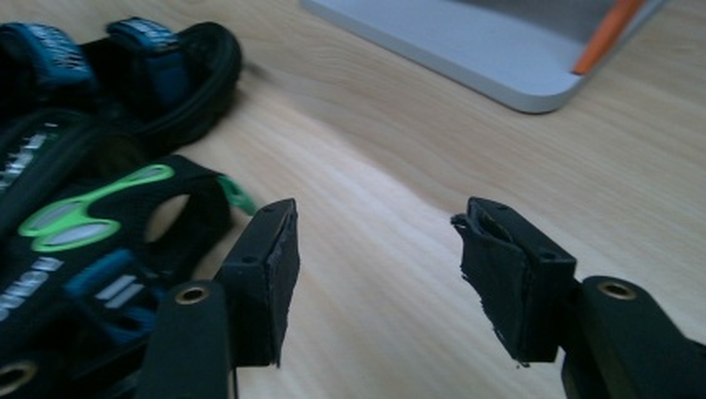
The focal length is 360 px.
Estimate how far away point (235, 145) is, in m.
0.23
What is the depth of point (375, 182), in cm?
20.0
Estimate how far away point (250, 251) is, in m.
0.07
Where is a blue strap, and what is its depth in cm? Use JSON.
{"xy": [144, 37], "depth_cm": 20.0}
